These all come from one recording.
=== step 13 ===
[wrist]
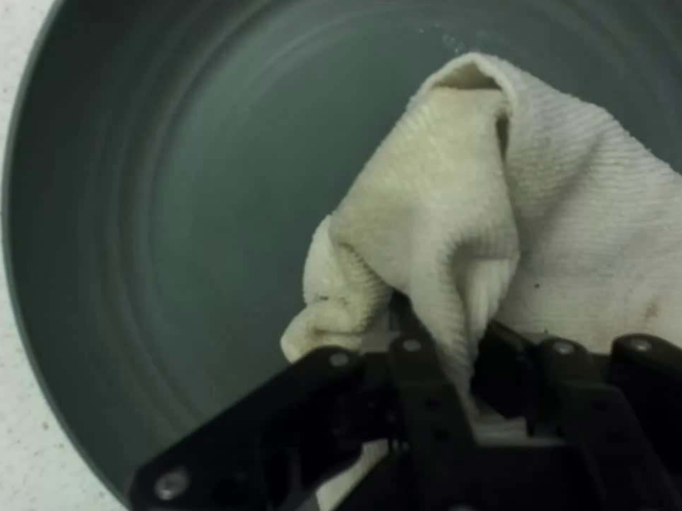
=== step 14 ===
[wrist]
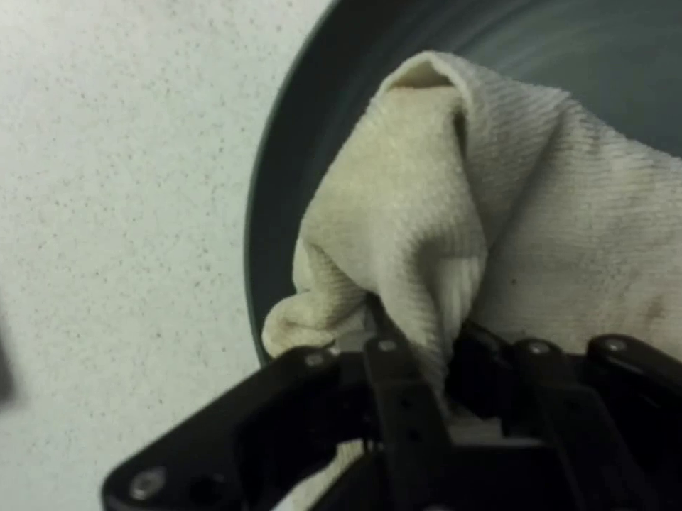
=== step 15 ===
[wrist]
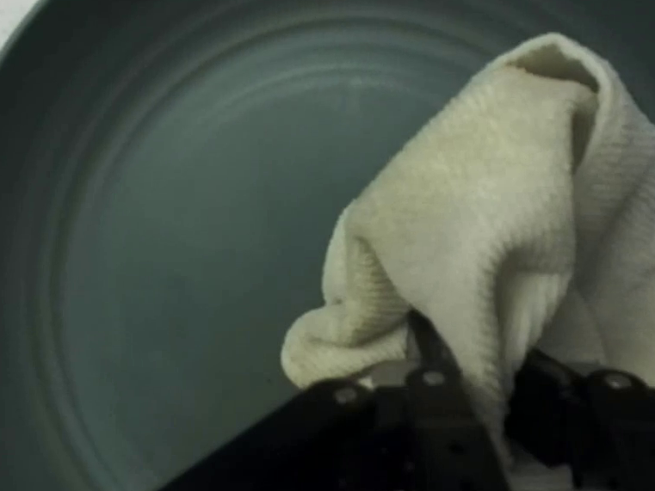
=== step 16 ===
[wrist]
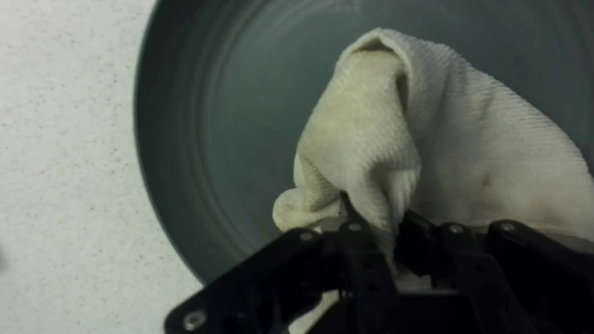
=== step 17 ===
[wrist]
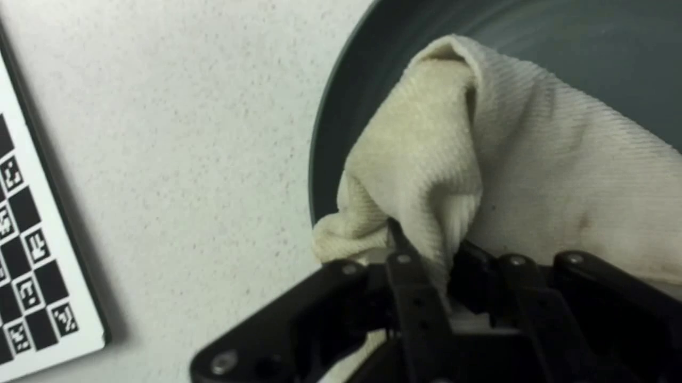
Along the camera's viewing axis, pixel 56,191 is 0.295 m out.
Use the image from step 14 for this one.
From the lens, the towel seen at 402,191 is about 0.142 m away.
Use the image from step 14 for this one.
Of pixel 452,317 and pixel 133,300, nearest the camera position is pixel 452,317.
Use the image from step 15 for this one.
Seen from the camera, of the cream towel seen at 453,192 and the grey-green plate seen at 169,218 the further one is the grey-green plate.
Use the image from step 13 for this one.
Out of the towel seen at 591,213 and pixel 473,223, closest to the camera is pixel 473,223.
